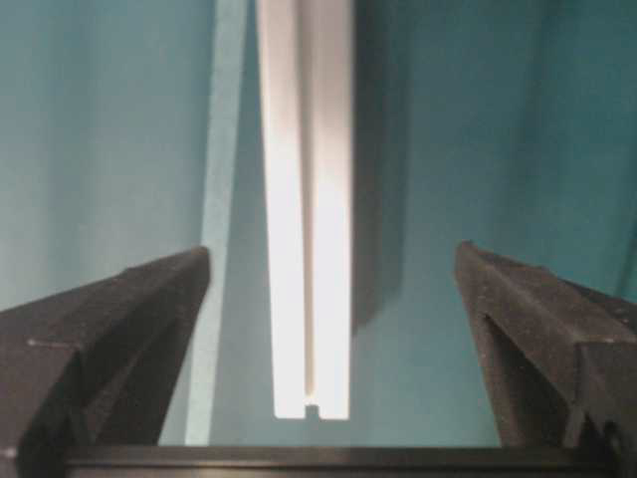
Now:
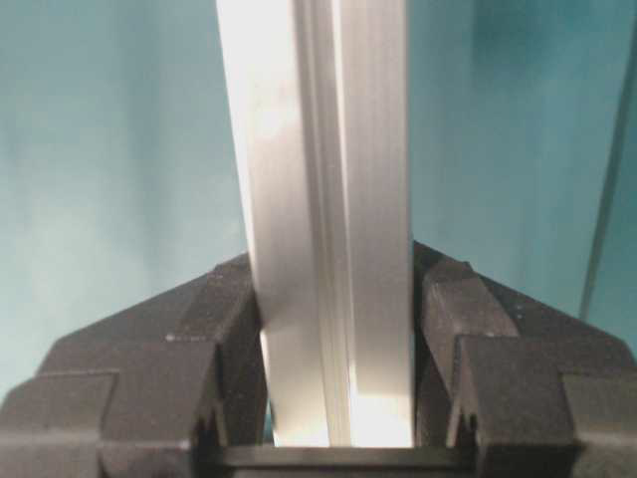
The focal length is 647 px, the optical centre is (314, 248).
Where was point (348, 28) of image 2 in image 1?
out of view
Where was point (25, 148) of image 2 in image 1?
out of view
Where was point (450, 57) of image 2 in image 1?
[456, 181]
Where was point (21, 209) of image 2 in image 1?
out of view
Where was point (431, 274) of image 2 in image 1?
on the gripper
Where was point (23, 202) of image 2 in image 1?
out of view
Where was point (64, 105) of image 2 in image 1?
out of view
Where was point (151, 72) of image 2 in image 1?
[89, 149]
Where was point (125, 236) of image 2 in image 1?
hidden
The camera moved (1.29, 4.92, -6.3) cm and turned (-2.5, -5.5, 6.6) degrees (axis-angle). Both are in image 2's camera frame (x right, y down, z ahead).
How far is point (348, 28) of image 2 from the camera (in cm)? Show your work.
Match in image 1: out of view, so can't triangulate
Estimated depth ≈ 10.7 cm
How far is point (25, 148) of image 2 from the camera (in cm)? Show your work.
Match in image 1: out of view, so can't triangulate
Estimated depth ≈ 36.3 cm
